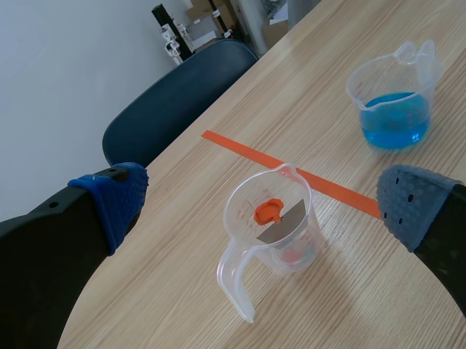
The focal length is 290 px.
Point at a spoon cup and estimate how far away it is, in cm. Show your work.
Pixel: (291, 243)
Opposite edges: (217, 281), (310, 188)
Apparent size = √((310 - 217)² + (281 - 188)²) = 132 px
True size ≈ 12.3 cm
Distance from the camera = focal length · true size / apparent size = 290 · 12.3 / 132 = 27.0 cm
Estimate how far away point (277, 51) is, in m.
0.67
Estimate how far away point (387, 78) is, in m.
0.36
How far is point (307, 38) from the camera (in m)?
0.65
